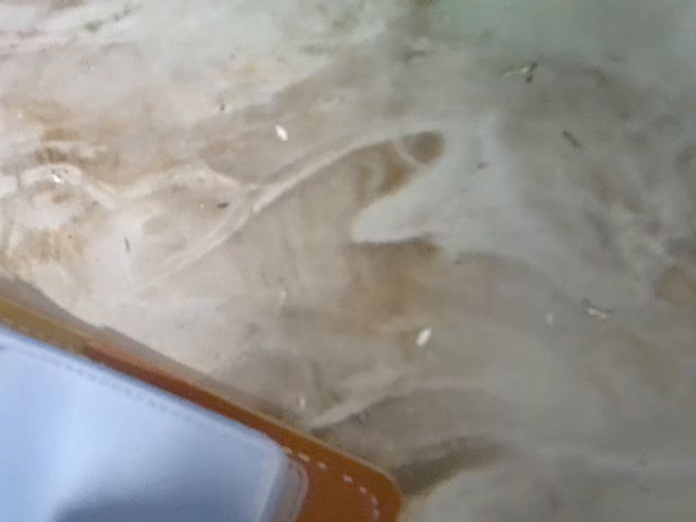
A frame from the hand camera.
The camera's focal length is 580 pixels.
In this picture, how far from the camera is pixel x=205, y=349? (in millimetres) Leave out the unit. 100
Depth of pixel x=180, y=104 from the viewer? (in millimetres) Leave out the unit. 98
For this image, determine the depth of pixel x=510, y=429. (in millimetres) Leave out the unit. 113
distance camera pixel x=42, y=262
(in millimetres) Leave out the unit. 92
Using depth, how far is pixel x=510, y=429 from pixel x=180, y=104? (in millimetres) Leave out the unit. 76
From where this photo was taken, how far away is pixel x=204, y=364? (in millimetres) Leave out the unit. 100
